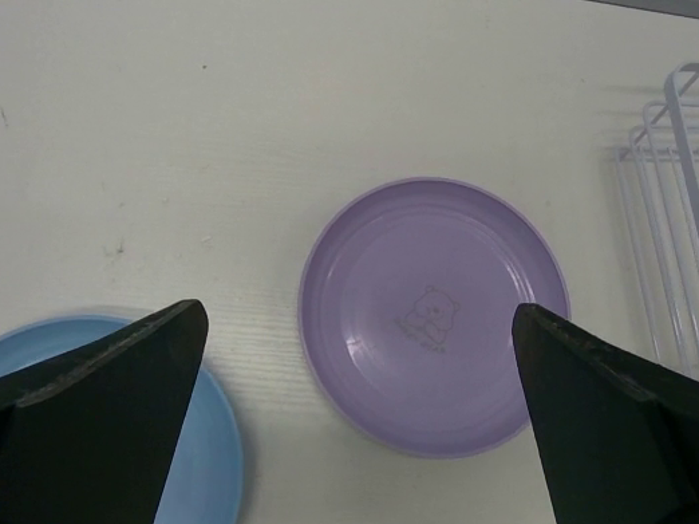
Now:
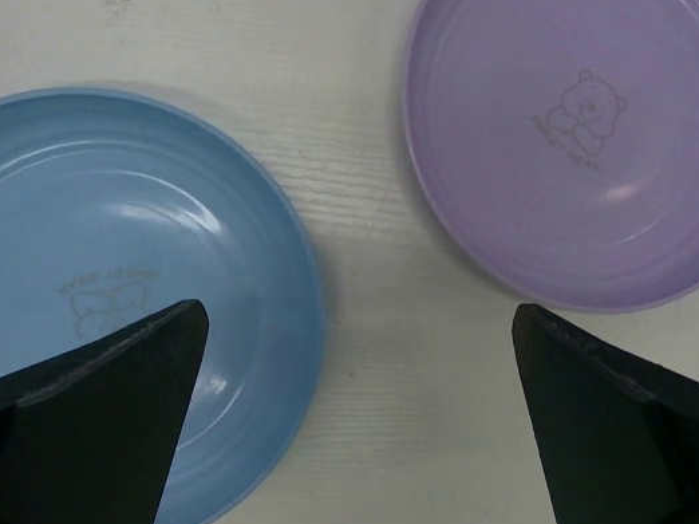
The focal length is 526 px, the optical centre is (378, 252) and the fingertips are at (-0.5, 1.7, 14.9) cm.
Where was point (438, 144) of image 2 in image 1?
[329, 340]
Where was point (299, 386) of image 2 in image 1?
out of view
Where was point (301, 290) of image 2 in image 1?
[227, 451]
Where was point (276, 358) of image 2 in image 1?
[207, 506]
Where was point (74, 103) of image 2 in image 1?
[78, 325]
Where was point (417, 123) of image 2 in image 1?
[312, 328]
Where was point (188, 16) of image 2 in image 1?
[160, 261]
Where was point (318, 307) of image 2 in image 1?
[238, 463]
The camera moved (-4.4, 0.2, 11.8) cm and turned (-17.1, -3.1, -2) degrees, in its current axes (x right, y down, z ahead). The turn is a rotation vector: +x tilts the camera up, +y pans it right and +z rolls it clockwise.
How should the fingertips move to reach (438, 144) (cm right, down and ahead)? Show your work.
In image 1: (329, 340)
Lens distortion: small
Corrected for the turn = (329, 340) rotated by (17.1, 3.1, 2) degrees = (358, 180)
Shift in x = 358 - 438 = -80 px
Pixels from centre = 358 - 378 = -20 px
Depth = (focal length * move right - pixels from centre * move ahead) / shift = (526 * (-4.4) - (-20) * 11.8) / (-80) = (-2314.4 - (-236)) / (-80) = -2078.4 / (-80) = 26.0 cm
Right of the camera = (x - centre x) * depth / focal length = (438 - 378) * 26.0 / 526 = 3.0 cm
Down from the camera = (y - centre y) * depth / focal length = (144 - 252) * 26.0 / 526 = -5.3 cm
From the fingertips = (right, down, depth) - fingertips = (3.0, -5.3, 26.0) - (-0.5, 1.7, 14.9) = (3.5, -7.0, 11.1) cm
Would closing now pinch that exact spot? no
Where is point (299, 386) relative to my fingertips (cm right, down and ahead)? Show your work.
In image 1: out of view, so can't triangulate
Depth: about 23.6 cm
Right of the camera = (x - centre x) * depth / focal length = (299 - 378) * 23.6 / 526 = -3.5 cm
Down from the camera = (y - centre y) * depth / focal length = (386 - 252) * 23.6 / 526 = 6.0 cm
From the fingertips = (right, down, depth) - fingertips = (-3.5, 6.0, 23.6) - (-0.5, 1.7, 14.9) = (-3.0, 4.3, 8.7) cm
Would closing now pinch that exact spot? no
